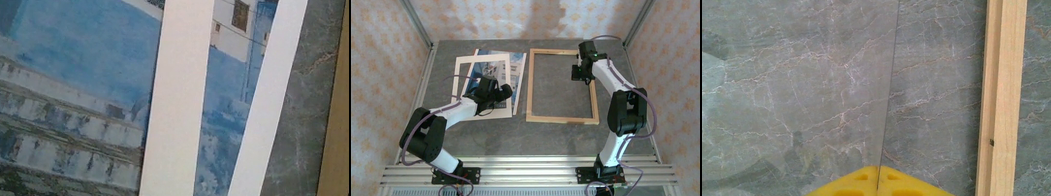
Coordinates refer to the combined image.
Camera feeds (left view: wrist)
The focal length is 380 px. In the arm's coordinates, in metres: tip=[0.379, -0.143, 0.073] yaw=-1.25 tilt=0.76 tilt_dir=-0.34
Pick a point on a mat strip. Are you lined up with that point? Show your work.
Mat strip: pixel (184, 58)
Where the gripper would land if it went straight down: (85, 158)
Error right in the image ~ 0.044 m
Error up in the image ~ 0.040 m
Image right, in the arm's axes = (cos(yaw), sin(yaw)) = (cos(-1.25), sin(-1.25)) = (0.315, -0.949)
Image up, in the arm's axes = (-sin(yaw), cos(yaw)) = (0.949, 0.315)
Move = error right * image right + error up * image up = 0.044 * (0.315, -0.949) + 0.040 * (0.949, 0.315) = (0.052, -0.029) m
New position = tip + move = (0.379, -0.143) + (0.052, -0.029) = (0.431, -0.172) m
Distance to move = sqrt(0.052**2 + (-0.029)**2) = 0.060 m
Lined up (within 0.02 m)? 0.060 >= 0.02, so no
